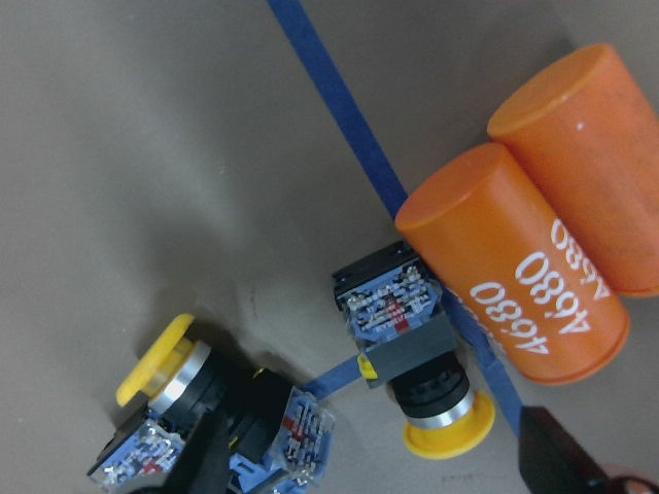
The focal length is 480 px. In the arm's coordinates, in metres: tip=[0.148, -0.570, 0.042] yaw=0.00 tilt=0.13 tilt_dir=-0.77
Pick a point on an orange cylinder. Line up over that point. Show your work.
Orange cylinder: pixel (479, 221)
Going straight down, the gripper lands at: (351, 358)
Gap right in the image: about 0.036 m
Gap up in the image: about 0.066 m
Image right, in the arm's axes = (cos(yaw), sin(yaw)) = (cos(0.00), sin(0.00)) = (1.000, 0.000)
Image up, in the arm's axes = (-sin(yaw), cos(yaw)) = (0.000, 1.000)
Move = gap right * image right + gap up * image up = 0.036 * (1.000, 0.000) + 0.066 * (0.000, 1.000) = (0.036, 0.066) m
New position = tip + move = (0.148, -0.570) + (0.036, 0.066) = (0.184, -0.504) m
Distance to move = sqrt(0.036^2 + 0.066^2) = 0.075 m
Lined up already (within 0.02 m)? 0.075 >= 0.02, so no
